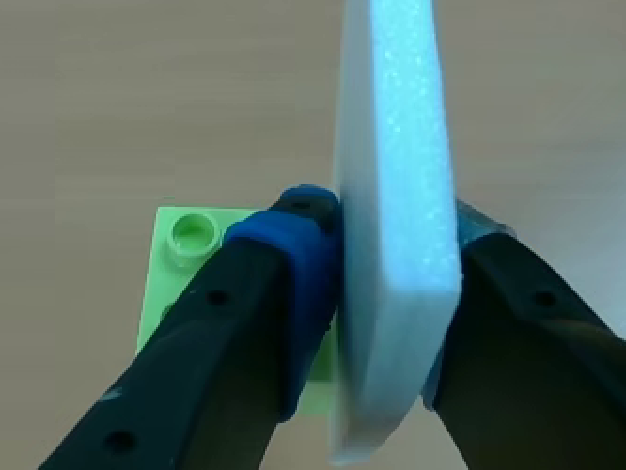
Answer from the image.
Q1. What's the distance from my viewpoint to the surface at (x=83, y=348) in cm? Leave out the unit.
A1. 21.0

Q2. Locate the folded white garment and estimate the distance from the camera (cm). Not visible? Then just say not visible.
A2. not visible

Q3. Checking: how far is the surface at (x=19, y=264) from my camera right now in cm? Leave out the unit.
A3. 22.4

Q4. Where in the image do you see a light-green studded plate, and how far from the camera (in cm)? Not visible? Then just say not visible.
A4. (x=179, y=264), 12.4 cm

